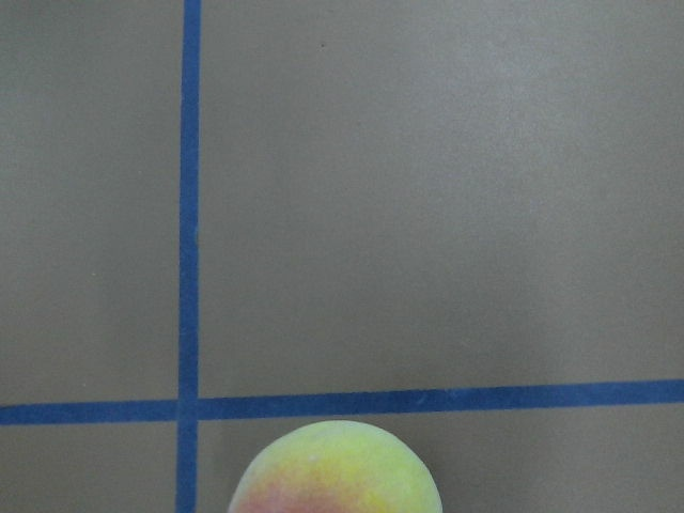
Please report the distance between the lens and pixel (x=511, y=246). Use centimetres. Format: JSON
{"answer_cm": 23.3}
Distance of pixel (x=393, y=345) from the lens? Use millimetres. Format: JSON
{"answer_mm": 229}
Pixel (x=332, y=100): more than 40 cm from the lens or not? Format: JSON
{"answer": false}
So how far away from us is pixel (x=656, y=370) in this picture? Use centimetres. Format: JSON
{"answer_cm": 21.6}
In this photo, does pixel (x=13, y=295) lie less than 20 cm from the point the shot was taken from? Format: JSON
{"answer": false}
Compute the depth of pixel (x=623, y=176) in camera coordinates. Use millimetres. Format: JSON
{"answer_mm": 234}
